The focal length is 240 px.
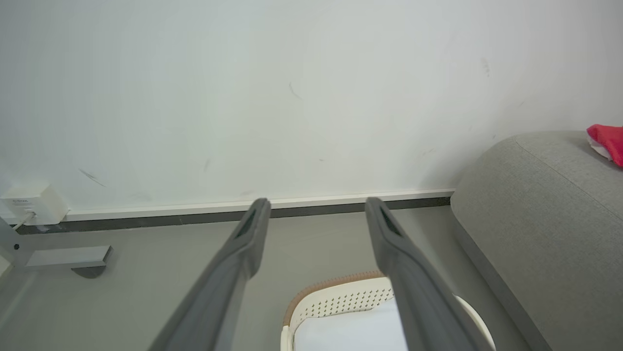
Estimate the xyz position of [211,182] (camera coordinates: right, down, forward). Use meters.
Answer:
(-0.256, -0.007, 0.605)

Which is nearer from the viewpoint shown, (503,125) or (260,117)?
(260,117)

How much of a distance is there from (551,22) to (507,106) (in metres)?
0.19

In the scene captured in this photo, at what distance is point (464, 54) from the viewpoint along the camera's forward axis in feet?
1.61

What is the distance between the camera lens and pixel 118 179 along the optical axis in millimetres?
556

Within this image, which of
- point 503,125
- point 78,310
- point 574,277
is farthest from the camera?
point 503,125

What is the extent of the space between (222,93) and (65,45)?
264 mm

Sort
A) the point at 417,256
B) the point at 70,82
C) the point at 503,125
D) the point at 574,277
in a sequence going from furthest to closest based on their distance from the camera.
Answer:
the point at 503,125
the point at 70,82
the point at 574,277
the point at 417,256

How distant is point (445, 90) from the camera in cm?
53.8

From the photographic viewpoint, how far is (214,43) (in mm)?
416

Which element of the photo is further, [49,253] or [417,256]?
[49,253]

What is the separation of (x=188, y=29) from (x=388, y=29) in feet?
1.18

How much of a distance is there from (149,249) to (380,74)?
69.7cm

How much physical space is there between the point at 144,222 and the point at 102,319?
248 mm

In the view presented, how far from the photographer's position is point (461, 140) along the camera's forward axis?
640 millimetres

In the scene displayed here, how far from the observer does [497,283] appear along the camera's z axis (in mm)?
507

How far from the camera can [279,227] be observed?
2.255 ft

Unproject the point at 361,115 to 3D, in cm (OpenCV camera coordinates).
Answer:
(11.5, -16.2, 54.9)

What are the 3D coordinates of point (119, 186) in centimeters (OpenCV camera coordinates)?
(-47.3, 0.3, 57.0)

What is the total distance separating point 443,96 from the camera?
0.55 metres

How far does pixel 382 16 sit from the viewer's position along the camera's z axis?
42.9 centimetres

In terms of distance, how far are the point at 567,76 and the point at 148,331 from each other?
3.679 ft

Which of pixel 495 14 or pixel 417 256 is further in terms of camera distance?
pixel 495 14
